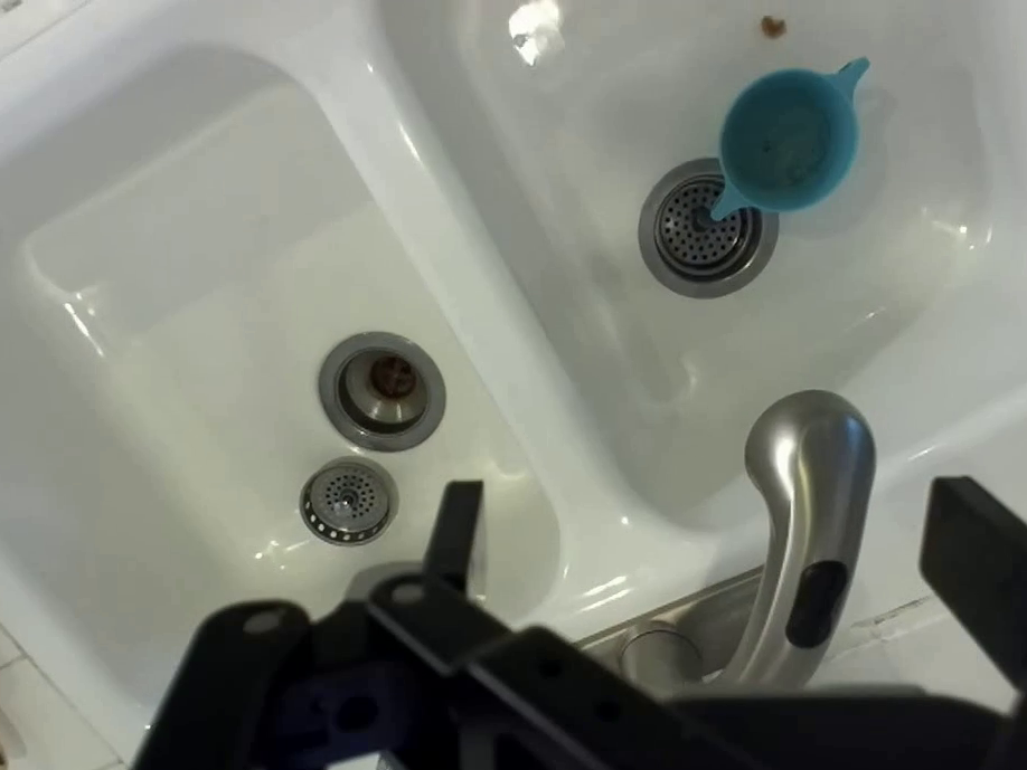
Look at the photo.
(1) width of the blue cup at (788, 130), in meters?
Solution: 0.096 meters
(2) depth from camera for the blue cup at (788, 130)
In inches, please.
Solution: 24.1 inches
